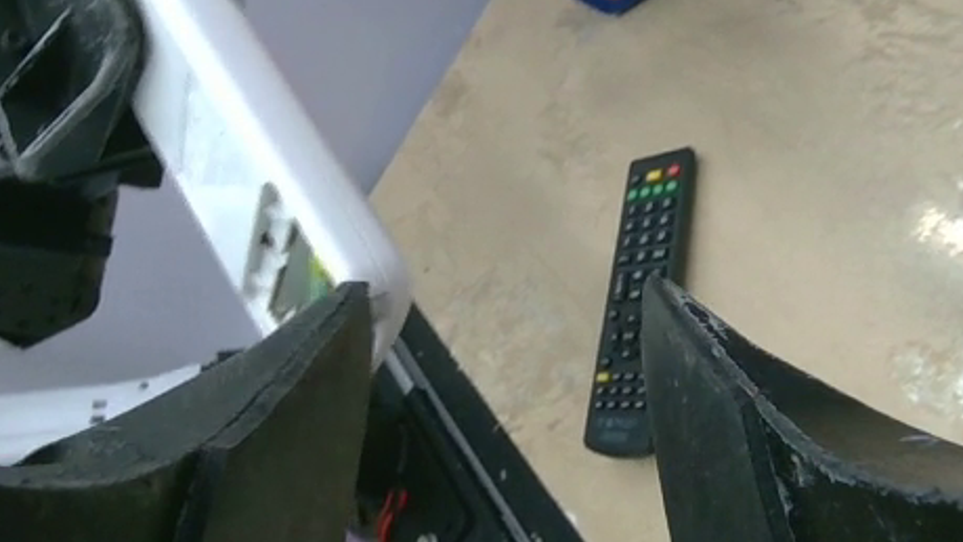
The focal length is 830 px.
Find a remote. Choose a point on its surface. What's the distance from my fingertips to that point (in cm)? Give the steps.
Where the fingertips would meet: pixel (503, 297), depth ≈ 14.9 cm
Remote: pixel (659, 183), depth ≈ 49.9 cm
Forward = object depth − fingertip depth = 49.9 − 14.9 = 35.0 cm
Right of the fingertips ≈ 9.1 cm
Down from the fingertips ≈ -2.6 cm
Distance = √(forward² + right² + down²) = √(35.0² + 9.1² + (-2.6)²) = 36.3 cm
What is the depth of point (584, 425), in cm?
49.1
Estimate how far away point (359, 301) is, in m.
0.136
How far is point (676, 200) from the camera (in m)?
0.483
